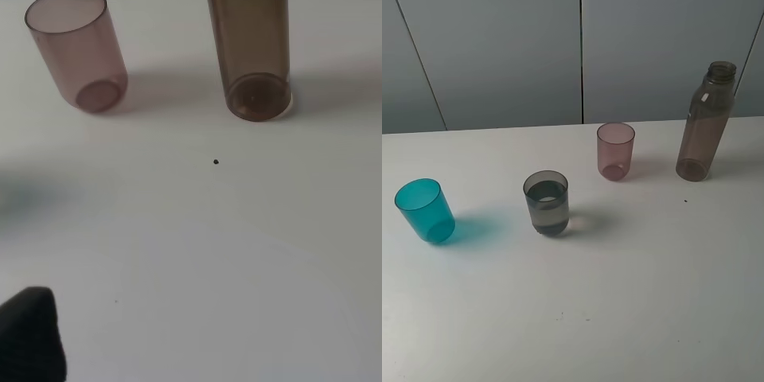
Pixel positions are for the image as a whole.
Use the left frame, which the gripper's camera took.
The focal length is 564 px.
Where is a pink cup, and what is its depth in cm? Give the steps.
Position in the image: (77, 50)
Opposite edges: (45, 62), (117, 41)
Size in pixels = √((117 − 45)² + (62 − 41)²) = 75 px
Physical size ≈ 6.1 cm
Distance from the camera = focal length × physical size ÷ size in pixels = 564 × 6.1 ÷ 75 = 45.9 cm
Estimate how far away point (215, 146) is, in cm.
47.2
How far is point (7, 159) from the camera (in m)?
0.48
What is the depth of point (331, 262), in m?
0.39
